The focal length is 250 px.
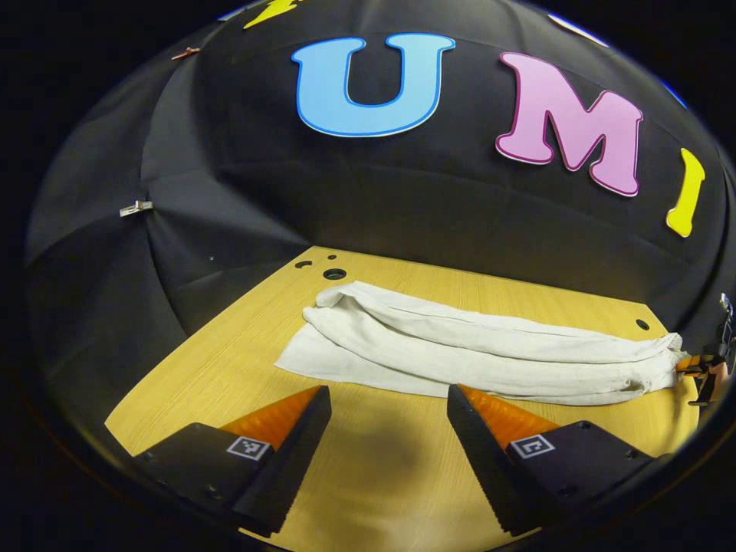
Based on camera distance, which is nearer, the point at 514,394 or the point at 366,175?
the point at 514,394

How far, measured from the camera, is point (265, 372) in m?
0.309

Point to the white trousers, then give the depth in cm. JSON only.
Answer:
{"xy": [465, 349], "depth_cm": 34.5}

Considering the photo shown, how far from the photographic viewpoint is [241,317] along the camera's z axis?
426 mm

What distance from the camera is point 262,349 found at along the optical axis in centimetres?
35.3

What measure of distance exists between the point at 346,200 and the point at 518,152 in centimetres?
39.0

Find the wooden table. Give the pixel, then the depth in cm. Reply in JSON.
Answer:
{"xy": [220, 360], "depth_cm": 31.8}

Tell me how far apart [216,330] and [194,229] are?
1.289ft

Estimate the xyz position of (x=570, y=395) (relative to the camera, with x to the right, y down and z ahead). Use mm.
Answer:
(293, 200, 227)

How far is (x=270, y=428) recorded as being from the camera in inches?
3.49

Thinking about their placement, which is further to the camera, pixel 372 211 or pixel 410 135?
pixel 372 211

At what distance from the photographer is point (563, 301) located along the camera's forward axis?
46.7 cm

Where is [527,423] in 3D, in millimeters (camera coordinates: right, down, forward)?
(74, 81, 78)

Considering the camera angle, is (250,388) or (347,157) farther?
(347,157)

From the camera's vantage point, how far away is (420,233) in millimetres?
556

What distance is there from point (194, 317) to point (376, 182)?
2.260ft

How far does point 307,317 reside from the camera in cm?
41.8

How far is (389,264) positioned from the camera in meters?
0.643

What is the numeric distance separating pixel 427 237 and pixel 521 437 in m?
0.527
